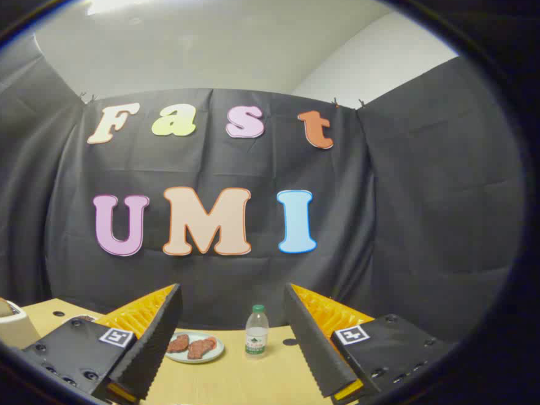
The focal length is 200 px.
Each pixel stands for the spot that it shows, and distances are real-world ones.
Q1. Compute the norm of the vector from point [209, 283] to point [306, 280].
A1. 16.0 inches.

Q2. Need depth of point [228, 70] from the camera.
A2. 63.2 inches.

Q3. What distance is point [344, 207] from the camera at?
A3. 36.2 inches.

